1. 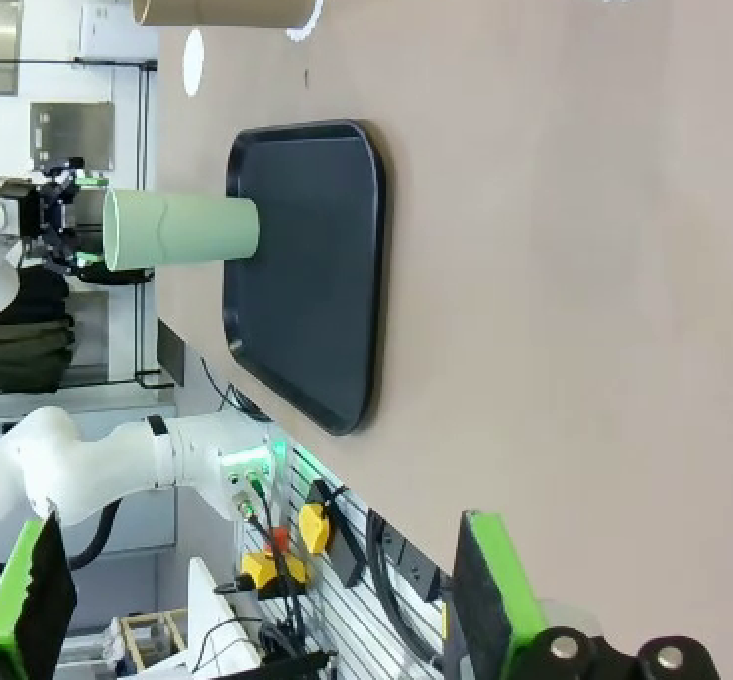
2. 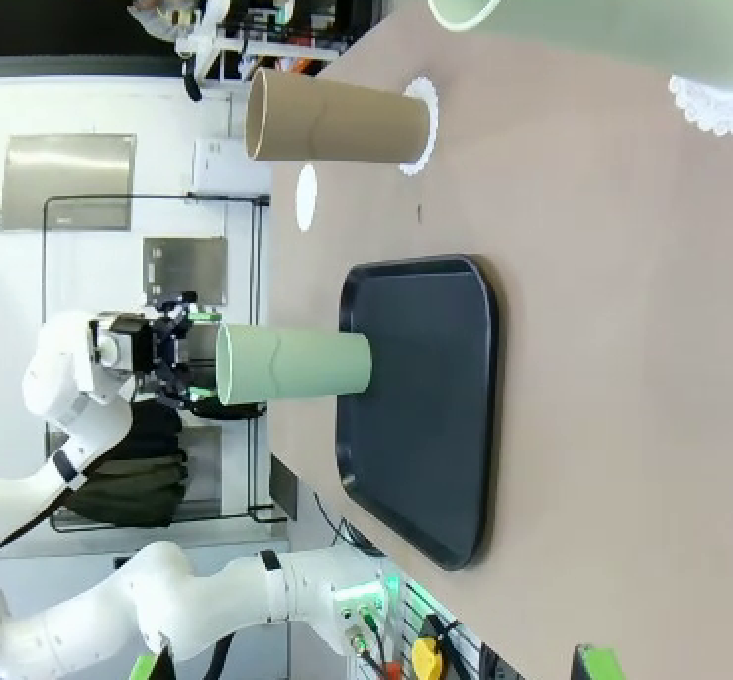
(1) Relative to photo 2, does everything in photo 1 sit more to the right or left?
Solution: left
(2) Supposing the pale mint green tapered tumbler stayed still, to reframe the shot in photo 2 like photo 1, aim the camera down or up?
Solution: down
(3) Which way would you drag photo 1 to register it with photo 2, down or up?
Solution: down
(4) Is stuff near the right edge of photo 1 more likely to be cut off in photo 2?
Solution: yes
